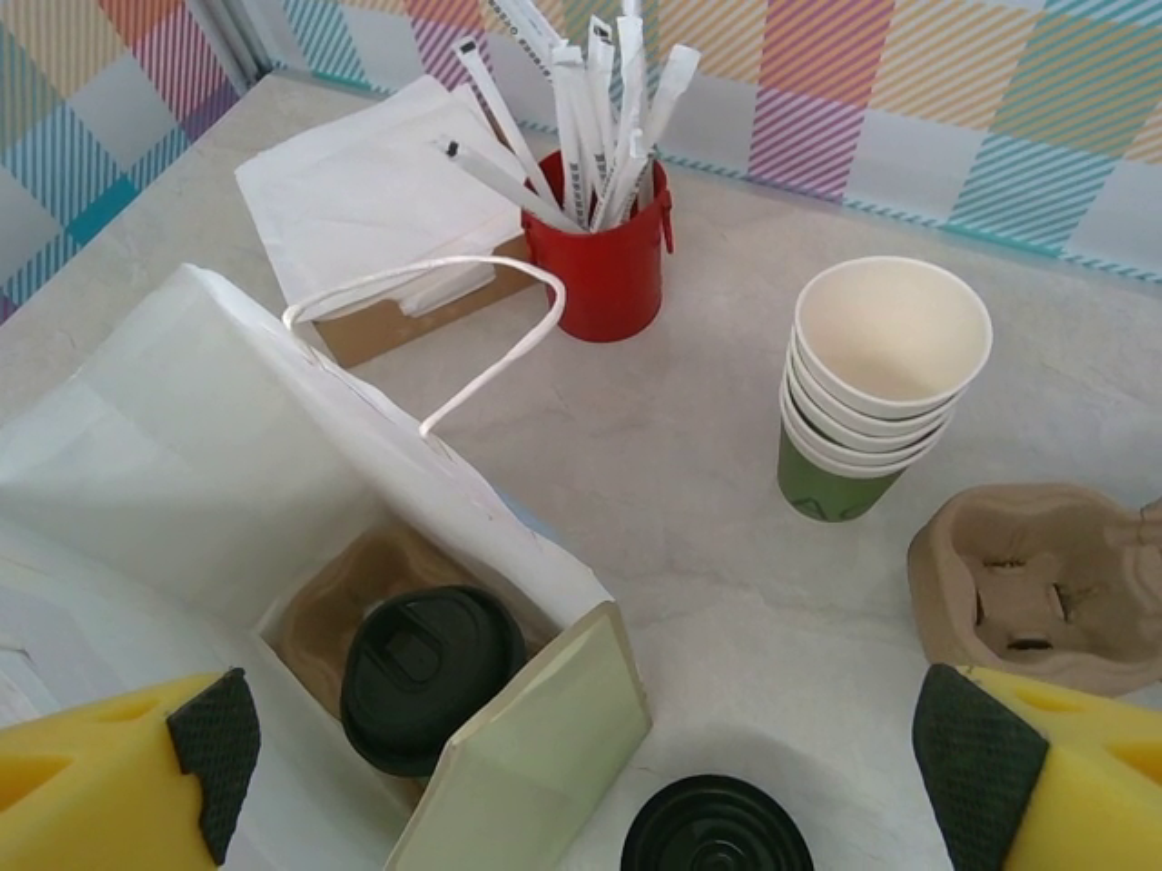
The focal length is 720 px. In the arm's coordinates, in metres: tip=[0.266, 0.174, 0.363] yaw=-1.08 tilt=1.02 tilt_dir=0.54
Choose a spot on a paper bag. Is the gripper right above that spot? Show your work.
Paper bag: at (198, 420)
Going straight down, the gripper lands at: (630, 832)
Offset right in the image ≈ -0.174 m
Offset up in the image ≈ 0.147 m
Image right, in the arm's axes = (cos(yaw), sin(yaw)) = (cos(-1.08), sin(-1.08)) = (0.471, -0.882)
Image up, in the arm's axes = (-sin(yaw), cos(yaw)) = (0.882, 0.471)
Move = offset right · image right + offset up · image up = -0.174 · (0.471, -0.882) + 0.147 · (0.882, 0.471) = (0.048, 0.223) m
New position = tip + move = (0.266, 0.174) + (0.048, 0.223) = (0.314, 0.397) m
Length of the move = √(0.048² + 0.223²) = 0.228 m
Lined up (within 0.02 m)? 0.228 ≥ 0.02, so no
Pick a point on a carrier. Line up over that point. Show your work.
Carrier: at (315, 626)
Going straight down, the gripper lands at: (630, 832)
Offset right in the image ≈ -0.189 m
Offset up in the image ≈ 0.113 m
Image right, in the arm's axes = (cos(yaw), sin(yaw)) = (cos(-1.08), sin(-1.08)) = (0.471, -0.882)
Image up, in the arm's axes = (-sin(yaw), cos(yaw)) = (0.882, 0.471)
Move = offset right · image right + offset up · image up = -0.189 · (0.471, -0.882) + 0.113 · (0.882, 0.471) = (0.011, 0.220) m
New position = tip + move = (0.266, 0.174) + (0.011, 0.220) = (0.277, 0.394) m
Length of the move = √(0.011² + 0.220²) = 0.220 m
Lined up before the move (within 0.02 m)? 0.220 ≥ 0.02, so no
